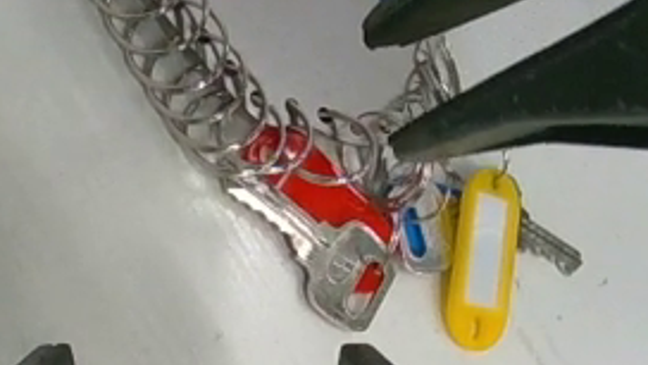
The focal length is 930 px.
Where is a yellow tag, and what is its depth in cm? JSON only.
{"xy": [484, 239], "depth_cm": 24.3}
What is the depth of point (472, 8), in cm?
18.1
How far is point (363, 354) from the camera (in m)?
0.136
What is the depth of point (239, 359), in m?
0.204
